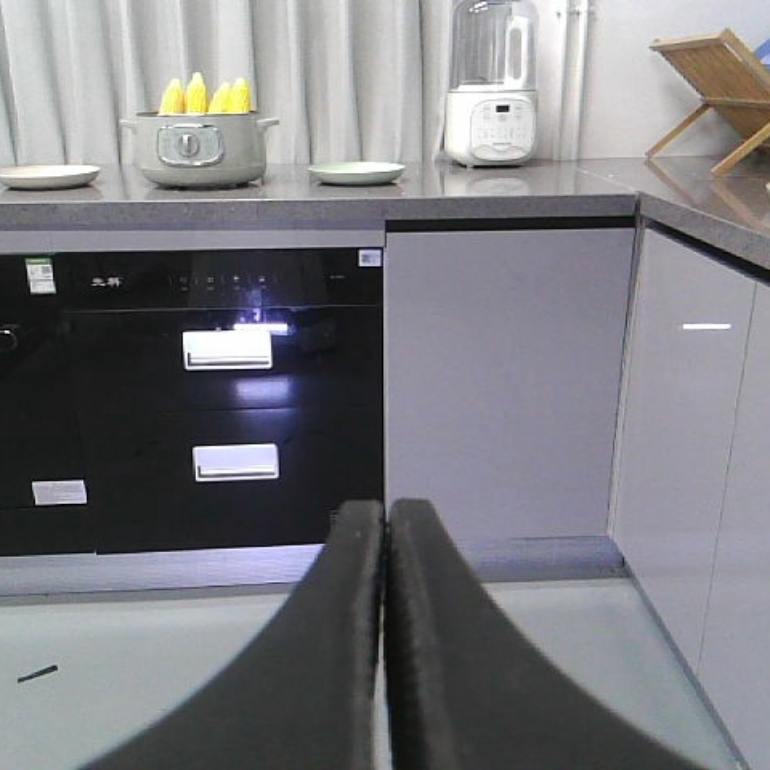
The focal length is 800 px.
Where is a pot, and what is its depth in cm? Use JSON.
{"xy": [183, 151], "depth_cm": 146.0}
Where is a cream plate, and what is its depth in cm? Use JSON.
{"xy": [23, 177], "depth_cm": 150.2}
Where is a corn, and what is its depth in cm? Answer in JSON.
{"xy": [172, 105], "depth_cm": 158.8}
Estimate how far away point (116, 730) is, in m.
1.343
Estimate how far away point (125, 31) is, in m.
1.856
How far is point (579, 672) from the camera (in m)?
1.456
